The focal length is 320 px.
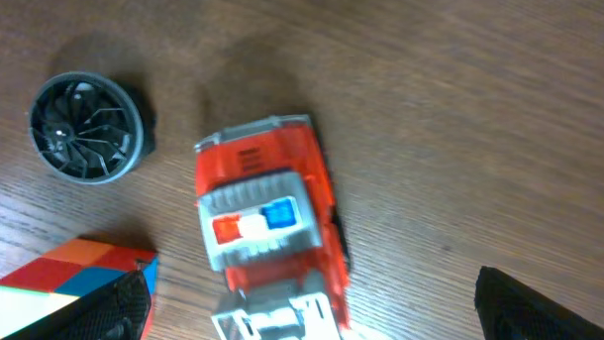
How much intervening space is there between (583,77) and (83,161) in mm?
256

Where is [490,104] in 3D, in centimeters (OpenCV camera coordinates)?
(10.1, -3.5, 17.1)

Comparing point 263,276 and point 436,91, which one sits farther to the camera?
point 436,91

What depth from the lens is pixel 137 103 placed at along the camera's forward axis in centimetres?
15.4

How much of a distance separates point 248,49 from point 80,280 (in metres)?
0.136

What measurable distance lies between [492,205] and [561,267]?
0.061 m

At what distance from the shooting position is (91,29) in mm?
163

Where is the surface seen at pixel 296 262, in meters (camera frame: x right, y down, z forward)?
(-0.002, 0.033, 0.116)

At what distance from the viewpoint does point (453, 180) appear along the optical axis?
178 mm

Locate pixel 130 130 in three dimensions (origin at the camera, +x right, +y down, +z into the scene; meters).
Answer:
(-0.080, -0.018, 0.149)

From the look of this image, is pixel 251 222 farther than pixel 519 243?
No

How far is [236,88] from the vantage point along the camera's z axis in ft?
0.551

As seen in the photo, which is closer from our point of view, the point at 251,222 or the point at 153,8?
the point at 251,222

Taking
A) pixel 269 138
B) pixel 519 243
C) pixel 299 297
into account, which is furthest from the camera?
pixel 519 243

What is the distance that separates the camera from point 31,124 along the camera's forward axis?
0.147 meters

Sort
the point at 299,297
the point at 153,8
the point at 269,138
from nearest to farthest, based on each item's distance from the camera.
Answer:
1. the point at 299,297
2. the point at 269,138
3. the point at 153,8

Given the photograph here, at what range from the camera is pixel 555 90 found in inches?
6.68

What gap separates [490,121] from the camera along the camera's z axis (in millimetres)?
172

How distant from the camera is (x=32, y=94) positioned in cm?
16.8

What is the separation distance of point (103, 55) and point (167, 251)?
0.363 feet

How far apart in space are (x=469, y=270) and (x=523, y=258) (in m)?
0.032

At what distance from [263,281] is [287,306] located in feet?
0.047

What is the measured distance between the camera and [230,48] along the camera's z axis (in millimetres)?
164
